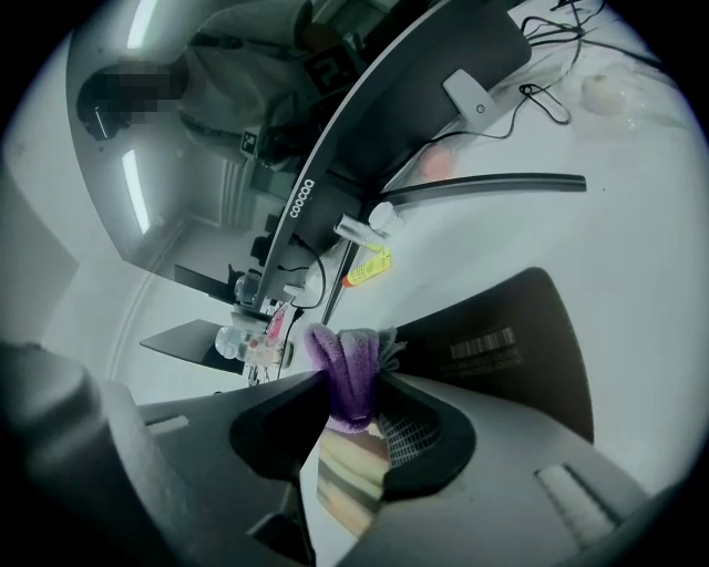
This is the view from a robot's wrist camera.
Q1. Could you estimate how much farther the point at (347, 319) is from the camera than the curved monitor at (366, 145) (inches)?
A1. 2.7 inches

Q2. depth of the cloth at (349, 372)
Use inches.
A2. 3.8 inches

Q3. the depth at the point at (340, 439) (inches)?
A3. 5.5 inches

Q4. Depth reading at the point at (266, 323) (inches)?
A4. 34.4 inches

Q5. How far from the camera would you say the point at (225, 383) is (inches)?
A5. 77.4 inches

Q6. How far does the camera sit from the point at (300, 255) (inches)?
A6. 11.2 inches

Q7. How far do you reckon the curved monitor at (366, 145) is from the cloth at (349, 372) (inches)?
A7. 8.4 inches

